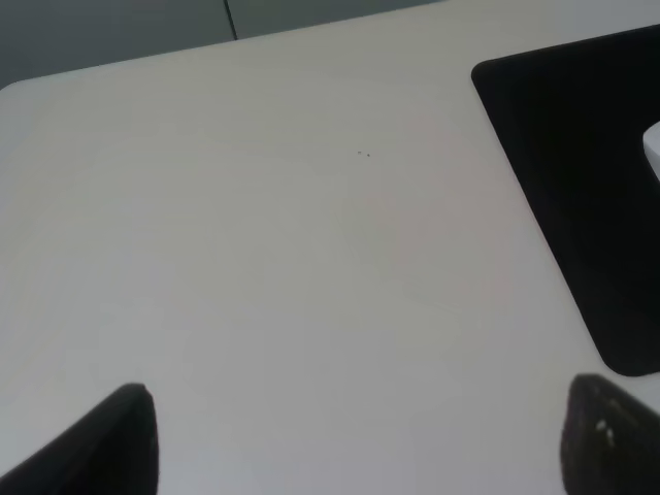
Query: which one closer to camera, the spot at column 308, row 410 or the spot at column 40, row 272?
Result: the spot at column 308, row 410
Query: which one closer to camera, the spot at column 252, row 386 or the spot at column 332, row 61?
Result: the spot at column 252, row 386
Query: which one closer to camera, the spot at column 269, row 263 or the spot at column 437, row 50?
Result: the spot at column 269, row 263
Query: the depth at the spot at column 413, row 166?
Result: 49.7 cm
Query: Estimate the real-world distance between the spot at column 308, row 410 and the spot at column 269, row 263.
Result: 11.6 cm
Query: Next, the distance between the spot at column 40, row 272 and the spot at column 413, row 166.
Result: 29.4 cm
